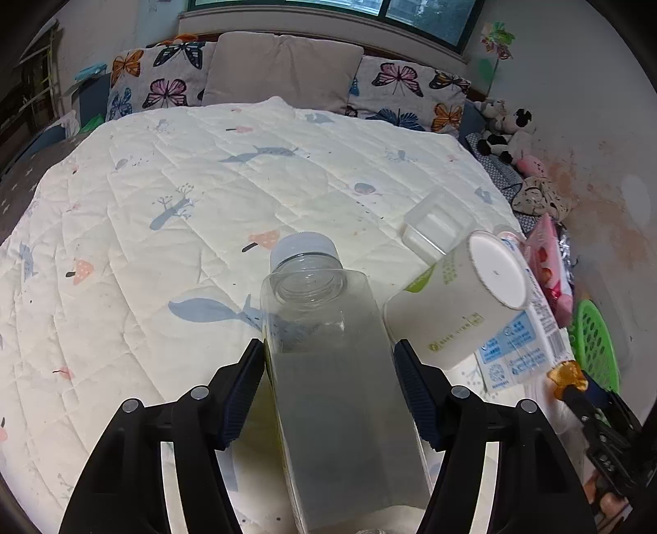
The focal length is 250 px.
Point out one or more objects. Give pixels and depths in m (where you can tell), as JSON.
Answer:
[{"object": "clear plastic box", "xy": [435, 224]}, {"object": "quilted bed cover", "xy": [164, 206], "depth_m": 0.196}, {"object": "pink wrapper", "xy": [550, 263]}, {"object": "white paper cup", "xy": [456, 304], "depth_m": 0.119}, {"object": "clear square plastic bottle", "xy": [329, 362]}, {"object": "milk carton", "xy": [522, 341], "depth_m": 0.131}]

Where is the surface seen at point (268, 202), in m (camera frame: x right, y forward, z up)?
(-0.054, 0.219, 0.070)

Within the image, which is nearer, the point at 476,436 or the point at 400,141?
the point at 476,436

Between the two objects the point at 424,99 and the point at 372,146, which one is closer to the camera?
the point at 372,146

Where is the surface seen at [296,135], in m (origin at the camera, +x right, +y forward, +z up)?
(-0.043, 0.301, 0.194)

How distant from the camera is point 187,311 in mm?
150

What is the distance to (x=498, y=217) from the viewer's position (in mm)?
307

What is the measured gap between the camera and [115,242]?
6.47 inches

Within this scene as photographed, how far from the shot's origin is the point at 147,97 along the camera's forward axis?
601 millimetres

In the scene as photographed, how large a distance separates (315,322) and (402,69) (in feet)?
3.634

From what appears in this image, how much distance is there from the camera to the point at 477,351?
6.73 inches

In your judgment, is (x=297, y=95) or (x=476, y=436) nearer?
(x=476, y=436)

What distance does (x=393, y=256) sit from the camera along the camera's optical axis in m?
0.213

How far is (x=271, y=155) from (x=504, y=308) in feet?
0.892

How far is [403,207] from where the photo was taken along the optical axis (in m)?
0.257

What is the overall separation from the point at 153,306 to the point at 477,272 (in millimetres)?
200

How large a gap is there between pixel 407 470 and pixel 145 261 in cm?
21.6

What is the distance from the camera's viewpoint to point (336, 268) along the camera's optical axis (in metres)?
0.120
